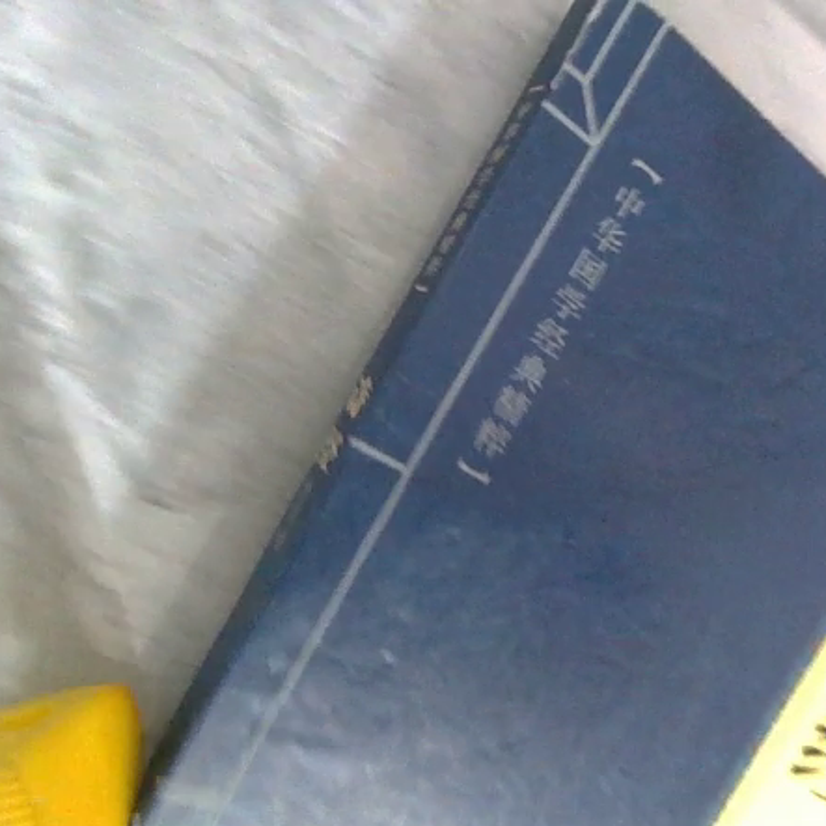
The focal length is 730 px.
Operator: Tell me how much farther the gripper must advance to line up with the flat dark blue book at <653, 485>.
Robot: The approach-axis offset between the TCP and the flat dark blue book at <653, 485> is 2.2cm.
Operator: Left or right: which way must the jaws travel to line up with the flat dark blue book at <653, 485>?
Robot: Measured against the claw, the flat dark blue book at <653, 485> lies right.
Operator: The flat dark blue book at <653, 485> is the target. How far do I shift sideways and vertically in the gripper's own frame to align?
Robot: The alignment correction needed for the flat dark blue book at <653, 485> in gripper coordinates is 2.3cm to the right and 2.3cm up.
